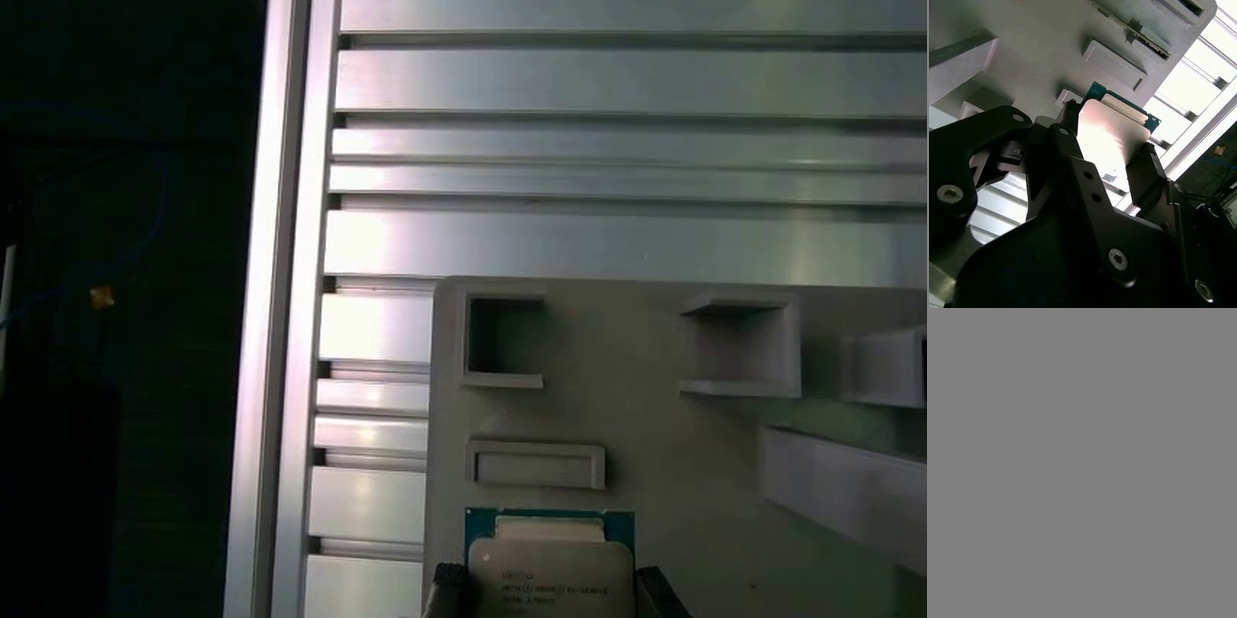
**Length of the straight line joining the point at (1126,251) and the cpu at (1113,125)?
(1) 5.5 centimeters (2) 2.1 centimeters (3) 8.9 centimeters (4) 3.4 centimeters**
(3) 8.9 centimeters

**Length of the straight line joining the point at (1057,45) and the point at (1025,47)?
(1) 2.7 centimeters (2) 4.7 centimeters**
(1) 2.7 centimeters

**Length of the straight line joining the point at (1207,139) and the point at (974,44)?
(1) 44.0 centimeters (2) 83.0 centimeters (3) 23.3 centimeters**
(3) 23.3 centimeters

